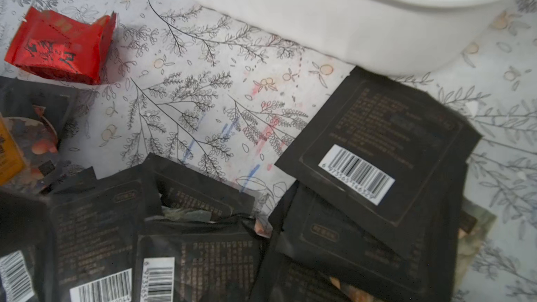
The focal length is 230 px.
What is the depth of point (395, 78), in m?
0.15
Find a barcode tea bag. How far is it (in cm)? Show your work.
Pixel: (381, 151)
Opposite edges: (341, 210), (427, 93)
Size in the image = sqrt((427 - 341)^2 + (210 - 93)^2) = 145 px
Physical size: about 8.6 cm
Depth = focal length * physical size / size in the image = 230 * 8.6 / 145 = 13.6 cm
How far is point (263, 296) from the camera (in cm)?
12.3
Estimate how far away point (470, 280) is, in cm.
11.8
